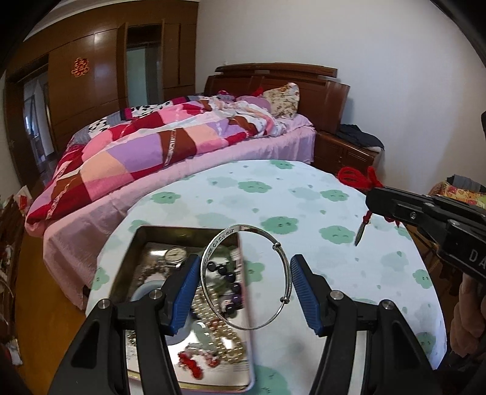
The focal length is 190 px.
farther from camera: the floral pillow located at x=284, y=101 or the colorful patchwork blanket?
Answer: The floral pillow.
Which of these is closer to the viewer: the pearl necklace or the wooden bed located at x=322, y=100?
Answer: The pearl necklace.
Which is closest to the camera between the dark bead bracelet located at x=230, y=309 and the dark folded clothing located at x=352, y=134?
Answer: The dark bead bracelet.
